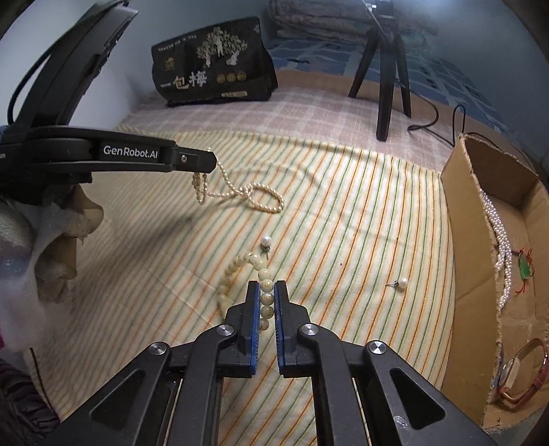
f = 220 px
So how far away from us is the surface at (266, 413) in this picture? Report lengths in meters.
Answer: The surface at (266, 413) lies at roughly 0.109 metres from the camera.
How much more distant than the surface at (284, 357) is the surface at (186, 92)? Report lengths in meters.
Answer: The surface at (186, 92) is more remote from the camera than the surface at (284, 357) by 0.270 metres.
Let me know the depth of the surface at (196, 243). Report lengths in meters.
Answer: The camera is separated from the surface at (196, 243) by 0.190 metres.
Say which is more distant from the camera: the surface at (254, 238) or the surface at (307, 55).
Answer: Of the surface at (254, 238) and the surface at (307, 55), the one farther from the camera is the surface at (307, 55).
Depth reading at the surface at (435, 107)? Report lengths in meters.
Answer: In camera coordinates, the surface at (435, 107) has a depth of 0.301 metres.
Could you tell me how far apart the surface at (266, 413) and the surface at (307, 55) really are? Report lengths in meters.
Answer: Between the surface at (266, 413) and the surface at (307, 55), the distance is 0.769 metres.
